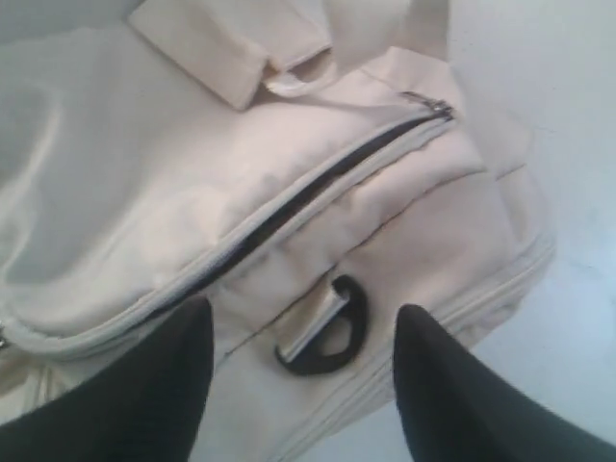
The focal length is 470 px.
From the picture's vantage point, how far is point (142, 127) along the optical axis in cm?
26.7

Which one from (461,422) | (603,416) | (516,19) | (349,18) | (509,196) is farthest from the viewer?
(516,19)

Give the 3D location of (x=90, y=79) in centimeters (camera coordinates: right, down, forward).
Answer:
(-12.1, -7.5, 26.8)

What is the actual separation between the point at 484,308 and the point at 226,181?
0.13 meters

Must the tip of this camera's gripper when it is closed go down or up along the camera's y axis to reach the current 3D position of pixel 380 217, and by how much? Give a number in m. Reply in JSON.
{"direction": "up", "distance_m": 0.030}

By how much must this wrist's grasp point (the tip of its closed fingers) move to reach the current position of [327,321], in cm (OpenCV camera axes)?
(1.0, 1.6, 8.9)

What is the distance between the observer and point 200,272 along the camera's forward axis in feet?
0.61

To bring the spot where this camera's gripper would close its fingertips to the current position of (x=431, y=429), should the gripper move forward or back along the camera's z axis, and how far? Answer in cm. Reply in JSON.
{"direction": "back", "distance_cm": 2.8}

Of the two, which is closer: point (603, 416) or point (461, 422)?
point (461, 422)

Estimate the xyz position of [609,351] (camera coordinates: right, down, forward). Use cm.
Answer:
(24.1, 11.1, 38.2)

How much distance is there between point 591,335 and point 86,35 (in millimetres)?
425

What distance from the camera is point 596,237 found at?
0.42 meters

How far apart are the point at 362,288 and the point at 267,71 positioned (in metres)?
0.14

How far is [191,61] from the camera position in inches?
11.12

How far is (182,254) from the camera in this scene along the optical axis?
194 millimetres

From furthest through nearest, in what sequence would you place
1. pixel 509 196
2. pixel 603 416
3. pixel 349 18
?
1. pixel 603 416
2. pixel 509 196
3. pixel 349 18

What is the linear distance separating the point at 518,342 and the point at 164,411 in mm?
354

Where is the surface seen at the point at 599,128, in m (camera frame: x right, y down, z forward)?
(0.278, -0.080, 0.456)

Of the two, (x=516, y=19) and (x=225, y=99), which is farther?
(x=516, y=19)

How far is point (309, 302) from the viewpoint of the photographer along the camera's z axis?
0.21 metres

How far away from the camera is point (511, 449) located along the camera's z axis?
0.207 feet

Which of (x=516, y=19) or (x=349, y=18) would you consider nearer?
(x=349, y=18)

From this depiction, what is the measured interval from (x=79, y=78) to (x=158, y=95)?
4.2cm

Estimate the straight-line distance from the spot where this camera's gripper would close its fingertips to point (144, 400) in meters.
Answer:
0.05

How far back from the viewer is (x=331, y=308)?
207 mm

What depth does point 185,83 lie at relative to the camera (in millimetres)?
285

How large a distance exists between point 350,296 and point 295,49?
0.16 metres
